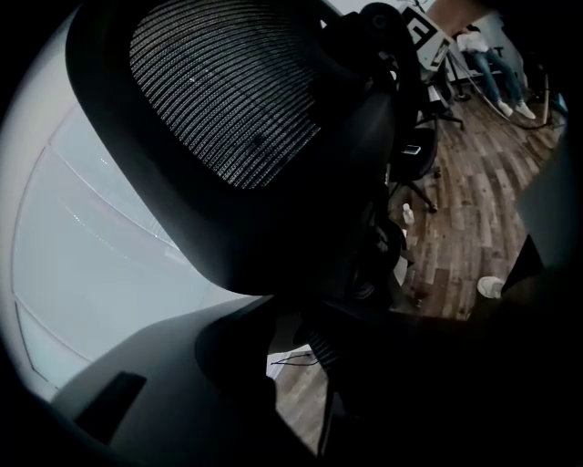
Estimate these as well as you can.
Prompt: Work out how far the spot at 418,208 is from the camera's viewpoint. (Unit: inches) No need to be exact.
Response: 36 in

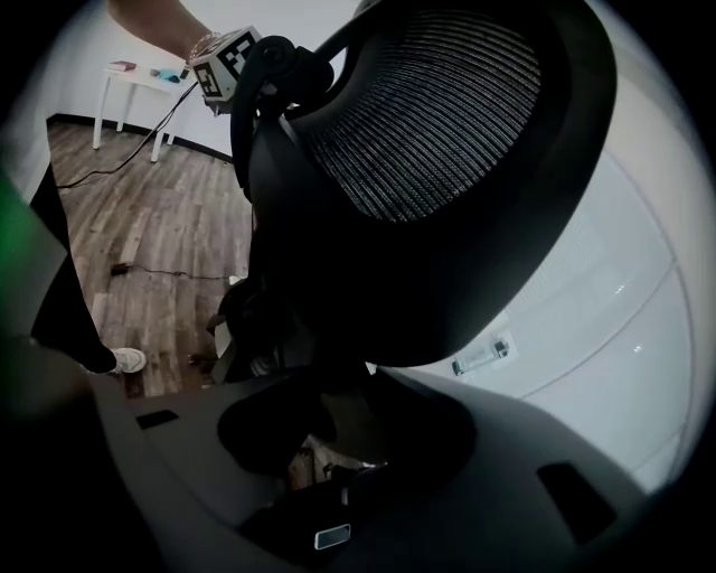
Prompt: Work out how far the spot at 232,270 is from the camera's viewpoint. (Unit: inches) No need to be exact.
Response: 44 in

